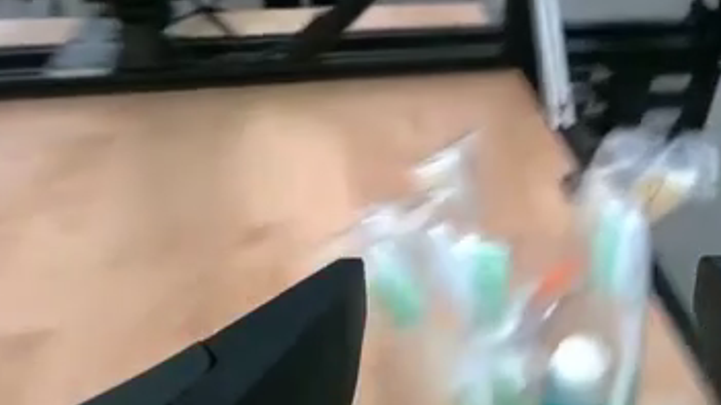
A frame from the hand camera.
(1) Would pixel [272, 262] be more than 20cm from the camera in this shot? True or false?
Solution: true
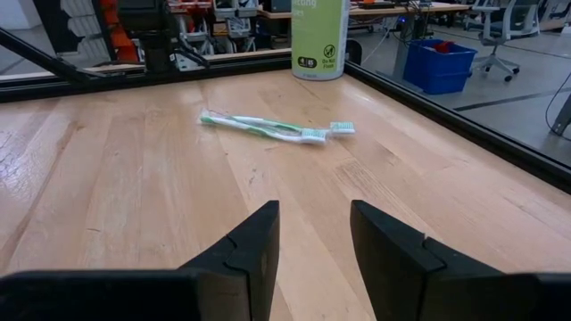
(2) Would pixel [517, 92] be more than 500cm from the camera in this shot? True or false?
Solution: false
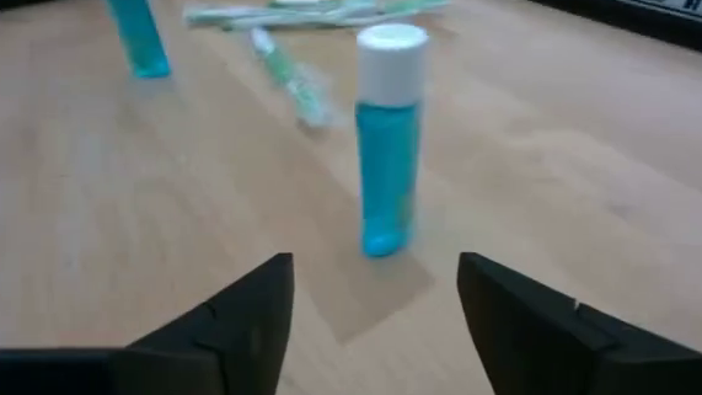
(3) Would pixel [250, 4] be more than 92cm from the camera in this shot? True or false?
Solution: false
